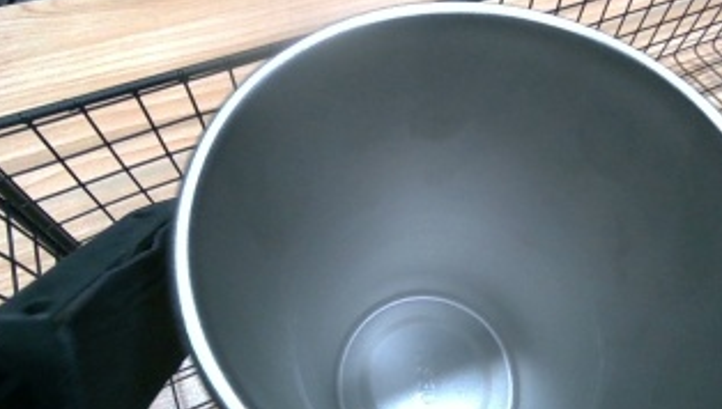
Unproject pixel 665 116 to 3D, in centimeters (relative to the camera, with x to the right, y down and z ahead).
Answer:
(4.9, -1.4, 7.6)

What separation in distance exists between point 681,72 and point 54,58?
310 millimetres

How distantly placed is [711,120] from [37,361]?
0.093m

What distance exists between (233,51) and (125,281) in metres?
0.206

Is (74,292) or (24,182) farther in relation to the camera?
(24,182)

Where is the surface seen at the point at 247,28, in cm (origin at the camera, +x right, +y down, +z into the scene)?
(-5.8, -9.1, 25.9)

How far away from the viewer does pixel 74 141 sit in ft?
0.736

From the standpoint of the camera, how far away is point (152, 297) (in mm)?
73

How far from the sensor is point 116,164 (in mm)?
219

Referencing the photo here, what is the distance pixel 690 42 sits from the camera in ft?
0.809

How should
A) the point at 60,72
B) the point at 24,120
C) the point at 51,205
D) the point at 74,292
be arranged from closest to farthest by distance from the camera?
the point at 74,292, the point at 24,120, the point at 51,205, the point at 60,72

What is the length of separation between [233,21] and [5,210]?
0.154m

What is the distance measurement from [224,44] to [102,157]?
80 millimetres

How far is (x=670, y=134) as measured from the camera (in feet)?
0.246

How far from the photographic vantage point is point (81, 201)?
208mm

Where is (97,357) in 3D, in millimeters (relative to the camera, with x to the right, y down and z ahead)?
(-31, 18, 63)

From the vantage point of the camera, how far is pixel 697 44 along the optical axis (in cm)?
24.5

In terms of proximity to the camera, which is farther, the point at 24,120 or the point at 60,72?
the point at 60,72

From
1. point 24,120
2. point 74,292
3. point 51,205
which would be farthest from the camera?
point 51,205

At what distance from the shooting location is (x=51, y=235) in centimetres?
16.4

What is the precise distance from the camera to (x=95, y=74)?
0.244 metres

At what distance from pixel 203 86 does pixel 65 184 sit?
72mm
